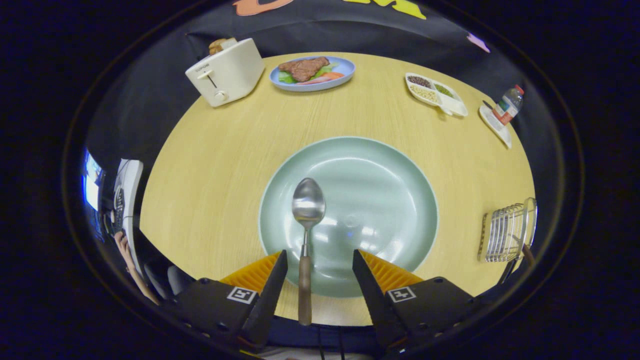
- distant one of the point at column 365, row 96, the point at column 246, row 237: point at column 365, row 96
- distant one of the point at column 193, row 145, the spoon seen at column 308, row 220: point at column 193, row 145
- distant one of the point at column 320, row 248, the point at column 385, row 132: point at column 385, row 132
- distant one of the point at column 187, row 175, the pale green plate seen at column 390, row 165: point at column 187, row 175
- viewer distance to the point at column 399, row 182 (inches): 7.5
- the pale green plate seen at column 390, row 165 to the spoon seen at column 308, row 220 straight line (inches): 5.1
